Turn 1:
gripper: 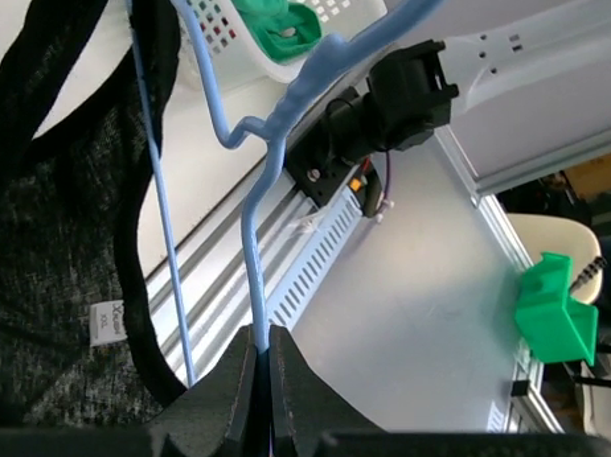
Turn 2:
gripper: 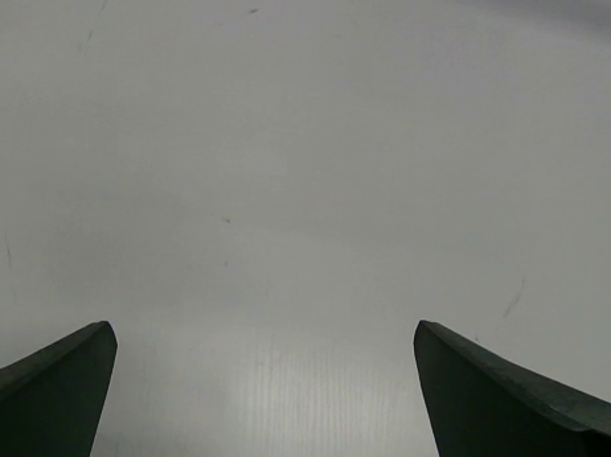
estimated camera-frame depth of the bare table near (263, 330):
36.1 centimetres
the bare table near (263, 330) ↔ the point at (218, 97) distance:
18.3 centimetres
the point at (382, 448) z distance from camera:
35.9 centimetres
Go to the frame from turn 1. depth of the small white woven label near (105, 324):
34.3 centimetres
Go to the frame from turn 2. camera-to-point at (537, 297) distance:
42.7 centimetres
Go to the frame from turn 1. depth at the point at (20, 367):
29.5 centimetres
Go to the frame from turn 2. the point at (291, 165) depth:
40.4 centimetres
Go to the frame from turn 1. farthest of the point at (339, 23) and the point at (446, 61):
the point at (339, 23)
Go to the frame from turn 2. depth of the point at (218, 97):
40.6 centimetres
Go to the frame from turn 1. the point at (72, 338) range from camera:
32.4 centimetres
